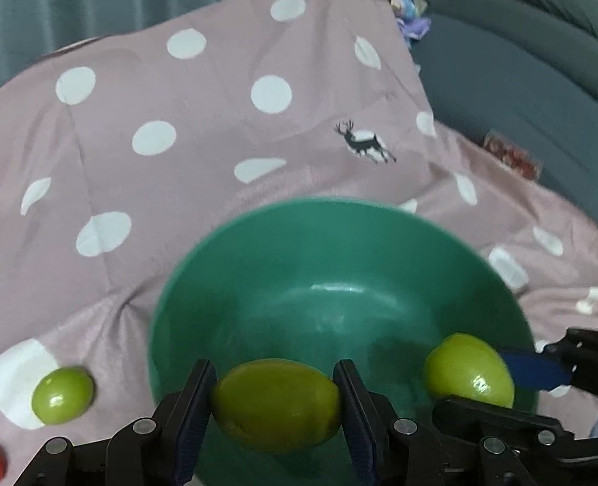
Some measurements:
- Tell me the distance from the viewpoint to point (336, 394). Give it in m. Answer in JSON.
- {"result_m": 0.097}
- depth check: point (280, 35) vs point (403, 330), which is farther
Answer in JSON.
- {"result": "point (280, 35)"}
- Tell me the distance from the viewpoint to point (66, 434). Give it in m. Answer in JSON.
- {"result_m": 0.138}
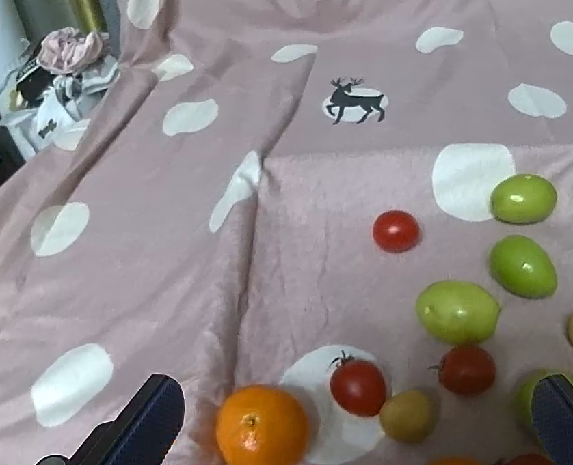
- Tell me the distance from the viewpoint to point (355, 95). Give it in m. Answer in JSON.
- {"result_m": 0.440}
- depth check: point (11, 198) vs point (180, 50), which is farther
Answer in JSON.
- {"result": "point (180, 50)"}
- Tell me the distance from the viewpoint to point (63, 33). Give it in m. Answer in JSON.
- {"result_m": 0.659}
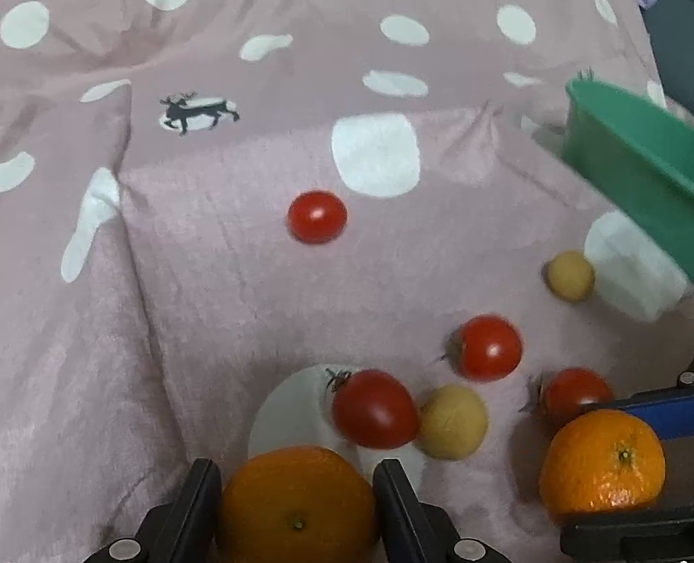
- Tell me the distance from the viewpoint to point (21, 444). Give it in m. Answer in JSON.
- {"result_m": 0.129}
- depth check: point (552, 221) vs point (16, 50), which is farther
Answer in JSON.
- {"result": "point (16, 50)"}
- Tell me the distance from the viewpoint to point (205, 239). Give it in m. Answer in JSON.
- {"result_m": 0.214}
